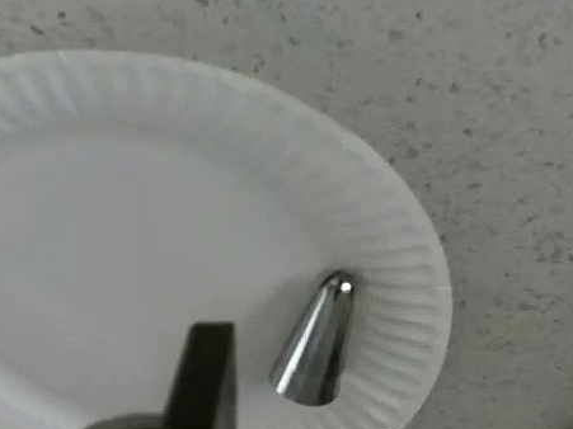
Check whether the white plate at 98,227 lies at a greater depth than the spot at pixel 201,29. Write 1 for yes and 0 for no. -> 1
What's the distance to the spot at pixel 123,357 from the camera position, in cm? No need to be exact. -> About 37 cm.
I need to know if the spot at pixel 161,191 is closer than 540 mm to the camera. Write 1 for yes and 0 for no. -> 1
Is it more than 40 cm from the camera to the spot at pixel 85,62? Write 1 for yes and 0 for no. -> 0
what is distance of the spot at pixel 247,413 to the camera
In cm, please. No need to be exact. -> Approximately 38 cm.
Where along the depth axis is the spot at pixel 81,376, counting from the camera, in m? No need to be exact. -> The depth is 0.38 m.
